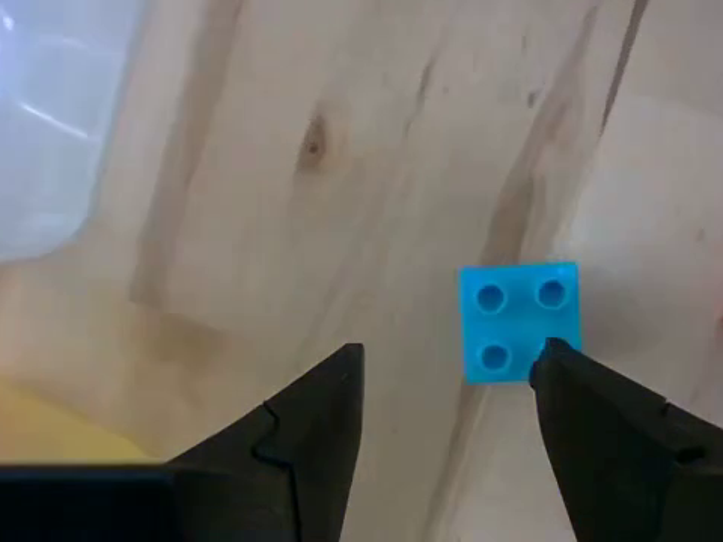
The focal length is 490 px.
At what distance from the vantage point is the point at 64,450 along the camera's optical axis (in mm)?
179

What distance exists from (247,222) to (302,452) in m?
0.111

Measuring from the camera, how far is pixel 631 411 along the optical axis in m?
0.067

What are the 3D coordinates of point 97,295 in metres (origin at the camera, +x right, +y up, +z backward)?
(-0.090, -0.009, -0.175)

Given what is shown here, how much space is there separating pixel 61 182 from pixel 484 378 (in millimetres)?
152

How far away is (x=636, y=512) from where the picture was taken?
63 millimetres

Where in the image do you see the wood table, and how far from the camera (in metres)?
(372, 181), 0.155 metres

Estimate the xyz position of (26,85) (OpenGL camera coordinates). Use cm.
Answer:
(-11.2, 6.2, -17.3)

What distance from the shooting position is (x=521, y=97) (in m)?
0.145

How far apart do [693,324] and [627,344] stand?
0.020 metres

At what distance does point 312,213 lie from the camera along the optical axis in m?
0.159

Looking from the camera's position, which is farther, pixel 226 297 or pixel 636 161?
pixel 226 297

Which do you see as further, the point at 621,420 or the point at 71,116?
the point at 71,116

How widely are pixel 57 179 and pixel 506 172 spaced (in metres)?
0.149

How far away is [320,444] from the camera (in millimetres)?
70

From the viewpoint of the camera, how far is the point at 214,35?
16.2 centimetres

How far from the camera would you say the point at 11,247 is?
17.9 cm
